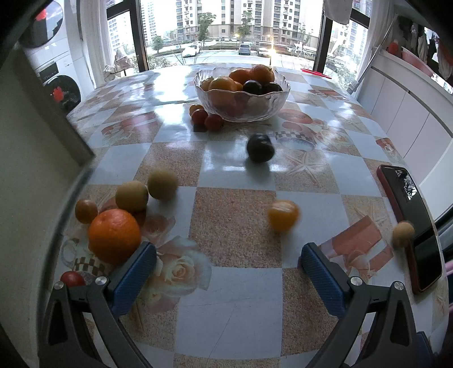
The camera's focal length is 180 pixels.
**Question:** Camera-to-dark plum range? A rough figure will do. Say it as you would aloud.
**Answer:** fifteen centimetres

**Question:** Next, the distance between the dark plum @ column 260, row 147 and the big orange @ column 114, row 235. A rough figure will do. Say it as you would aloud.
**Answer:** thirteen centimetres

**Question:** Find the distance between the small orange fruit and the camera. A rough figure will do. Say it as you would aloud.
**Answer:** eleven centimetres

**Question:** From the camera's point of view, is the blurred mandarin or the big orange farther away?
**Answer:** the blurred mandarin

